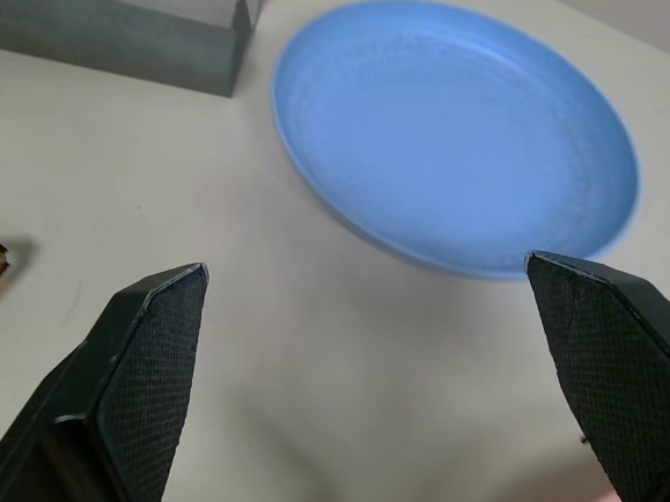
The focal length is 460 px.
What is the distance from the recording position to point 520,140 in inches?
11.09

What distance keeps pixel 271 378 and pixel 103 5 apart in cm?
19.5

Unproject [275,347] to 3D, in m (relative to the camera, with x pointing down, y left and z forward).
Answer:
(0.038, 0.023, 0.179)

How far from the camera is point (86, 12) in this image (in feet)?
0.719

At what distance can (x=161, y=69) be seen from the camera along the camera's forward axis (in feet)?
0.787

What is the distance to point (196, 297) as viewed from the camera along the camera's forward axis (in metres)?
0.093

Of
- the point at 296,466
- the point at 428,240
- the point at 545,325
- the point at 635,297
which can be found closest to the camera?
the point at 635,297

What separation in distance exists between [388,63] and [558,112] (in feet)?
0.362

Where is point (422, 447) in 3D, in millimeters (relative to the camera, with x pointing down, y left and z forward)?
(73, -33, 170)

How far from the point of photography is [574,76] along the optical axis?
28.9 centimetres

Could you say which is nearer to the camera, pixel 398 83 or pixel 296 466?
pixel 296 466

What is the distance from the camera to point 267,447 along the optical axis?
159 millimetres

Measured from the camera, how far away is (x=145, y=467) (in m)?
0.067

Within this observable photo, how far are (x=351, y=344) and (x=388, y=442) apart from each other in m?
0.039

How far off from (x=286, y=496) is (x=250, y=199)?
0.128 m

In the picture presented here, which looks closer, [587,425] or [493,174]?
[587,425]

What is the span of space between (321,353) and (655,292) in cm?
12.7

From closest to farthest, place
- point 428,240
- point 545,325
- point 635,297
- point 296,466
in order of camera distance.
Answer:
point 635,297 < point 545,325 < point 296,466 < point 428,240

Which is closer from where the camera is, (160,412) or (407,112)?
(160,412)

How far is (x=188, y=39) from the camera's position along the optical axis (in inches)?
8.87

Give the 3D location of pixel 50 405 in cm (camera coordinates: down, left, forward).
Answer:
(1.9, 3.6, 5.6)

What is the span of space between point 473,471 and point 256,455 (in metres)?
0.079

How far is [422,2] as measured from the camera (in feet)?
0.937
